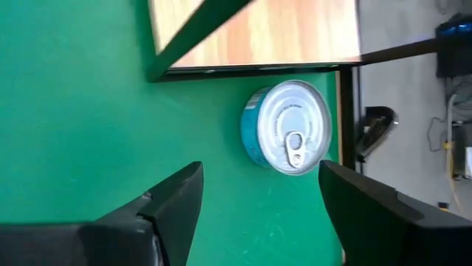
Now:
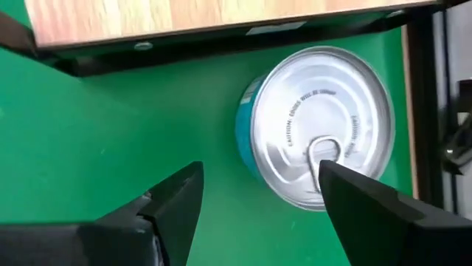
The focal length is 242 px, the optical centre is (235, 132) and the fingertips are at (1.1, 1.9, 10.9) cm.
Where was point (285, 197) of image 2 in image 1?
[273, 166]
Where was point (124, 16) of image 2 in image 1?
[205, 55]
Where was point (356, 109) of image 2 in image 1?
[311, 117]
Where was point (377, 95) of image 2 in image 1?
[322, 110]
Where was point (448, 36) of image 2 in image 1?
[360, 81]
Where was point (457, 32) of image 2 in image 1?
[365, 79]
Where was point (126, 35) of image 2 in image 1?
[206, 65]
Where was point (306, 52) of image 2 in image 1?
[287, 82]
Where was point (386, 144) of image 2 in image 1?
[326, 140]
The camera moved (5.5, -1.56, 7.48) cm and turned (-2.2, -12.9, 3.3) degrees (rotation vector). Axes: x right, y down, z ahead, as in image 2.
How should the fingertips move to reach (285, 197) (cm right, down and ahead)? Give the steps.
In image 1: (273, 166)
Lens distortion: small
Without the rotation = (273, 166) rotated by (2.2, 12.9, -3.3) degrees = (333, 154)
Parallax in x = 333 - 285 = 48 px
Pixels from centre = 333 - 235 = 98 px
Depth = (focal length * move right - pixels from centre * move ahead) / parallax = (242 * 5.5 - 98 * 7.48) / 48 = (1331 - 733.04) / 48 = 597.96 / 48 = 12.5 cm
Right of the camera = (x - centre x) * depth / focal length = (285 - 235) * 12.5 / 242 = 2.6 cm
Down from the camera = (y - centre y) * depth / focal length = (197 - 132) * 12.5 / 242 = 3.4 cm
From the fingertips = (right, down, depth) - fingertips = (2.6, 3.4, 12.5) - (1.1, 1.9, 10.9) = (1.5, 1.5, 1.6) cm
Would the fingertips close on that exact spot? no
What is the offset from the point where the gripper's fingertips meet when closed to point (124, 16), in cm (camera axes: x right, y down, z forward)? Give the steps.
In image 1: (205, 55)
Lens distortion: small
Without the rotation = (205, 55) rotated by (2.2, 12.9, -3.3) degrees = (255, 45)
Parallax in x = 255 - 124 = 131 px
Pixels from centre = 255 - 235 = 20 px
Depth = (focal length * move right - pixels from centre * move ahead) / parallax = (242 * 5.5 - 20 * 7.48) / 131 = (1331 - 149.6) / 131 = 1181.4 / 131 = 9.0 cm
Right of the camera = (x - centre x) * depth / focal length = (124 - 235) * 9.0 / 242 = -4.1 cm
Down from the camera = (y - centre y) * depth / focal length = (16 - 132) * 9.0 / 242 = -4.3 cm
From the fingertips = (right, down, depth) - fingertips = (-4.1, -4.3, 9.0) - (1.1, 1.9, 10.9) = (-5.2, -6.2, -1.9) cm
Would the fingertips close on that exact spot? no
